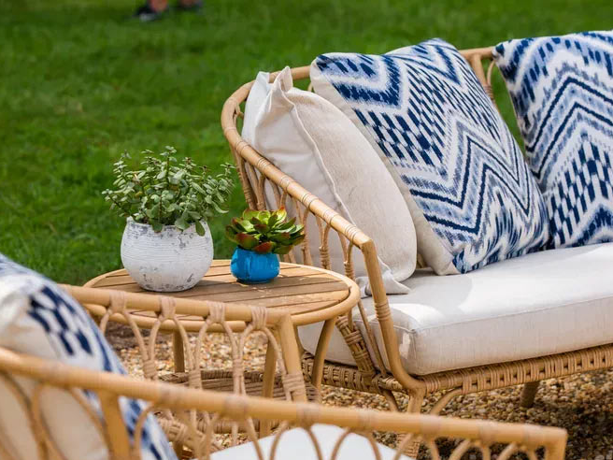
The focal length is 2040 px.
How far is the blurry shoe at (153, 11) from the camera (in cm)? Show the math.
Edge pixels: (135, 11), (165, 11)
Physical span across the view ≈ 21.9 cm
Span in the image = 165 − 135 = 30 px
Depth = focal length × physical span ÷ span in the image = 2040 × 21.9 ÷ 30 = 1489.2 cm
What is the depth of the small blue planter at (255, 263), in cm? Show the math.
Edge pixels: (230, 265), (279, 265)
Physical span across the view ≈ 10.4 cm
Span in the image = 279 − 230 = 49 px
Depth = focal length × physical span ÷ span in the image = 2040 × 10.4 ÷ 49 = 433.0 cm
